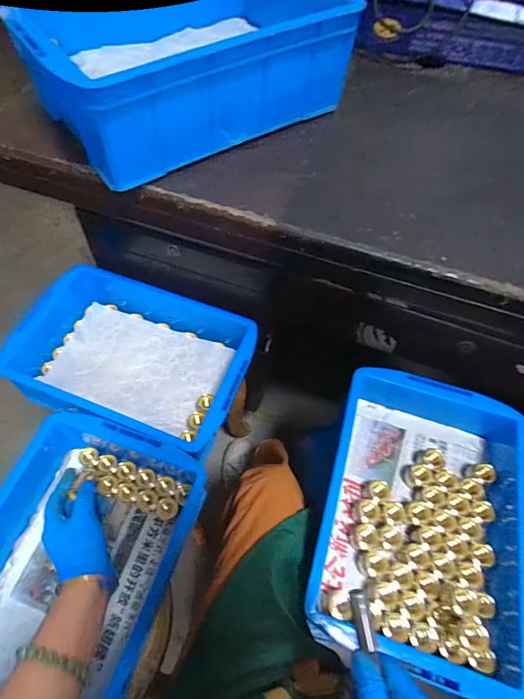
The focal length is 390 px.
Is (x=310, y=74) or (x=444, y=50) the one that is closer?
(x=310, y=74)

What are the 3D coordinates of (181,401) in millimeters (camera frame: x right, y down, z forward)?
(-134, 88, 621)

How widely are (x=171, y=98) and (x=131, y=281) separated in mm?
361

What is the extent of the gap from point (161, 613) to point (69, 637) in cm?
19.3

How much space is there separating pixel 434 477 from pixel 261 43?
22.27 inches

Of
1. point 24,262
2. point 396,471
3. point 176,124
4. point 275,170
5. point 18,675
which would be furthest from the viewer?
point 24,262

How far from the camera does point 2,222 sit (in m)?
1.42

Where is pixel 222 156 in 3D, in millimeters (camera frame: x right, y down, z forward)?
(-50, -230, 487)

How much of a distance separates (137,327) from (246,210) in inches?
13.65

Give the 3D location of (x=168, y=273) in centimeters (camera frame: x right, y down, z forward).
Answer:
(-15.7, -12.2, 64.2)

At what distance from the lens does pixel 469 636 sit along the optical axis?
0.43 metres

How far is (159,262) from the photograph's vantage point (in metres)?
0.63

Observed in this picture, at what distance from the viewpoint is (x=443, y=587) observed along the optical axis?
1.517 feet

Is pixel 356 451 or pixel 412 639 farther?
pixel 356 451

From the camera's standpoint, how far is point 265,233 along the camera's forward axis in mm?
440

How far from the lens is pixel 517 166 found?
0.52m

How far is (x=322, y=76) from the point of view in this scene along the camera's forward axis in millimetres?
503

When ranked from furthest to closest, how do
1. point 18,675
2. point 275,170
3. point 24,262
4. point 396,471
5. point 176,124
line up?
1. point 24,262
2. point 396,471
3. point 275,170
4. point 176,124
5. point 18,675

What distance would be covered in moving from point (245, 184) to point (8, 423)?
1.29 m

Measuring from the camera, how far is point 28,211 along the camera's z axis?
1.42 m

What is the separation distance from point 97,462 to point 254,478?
0.24 meters

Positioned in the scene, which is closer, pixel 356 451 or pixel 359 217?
pixel 359 217

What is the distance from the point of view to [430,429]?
2.011ft
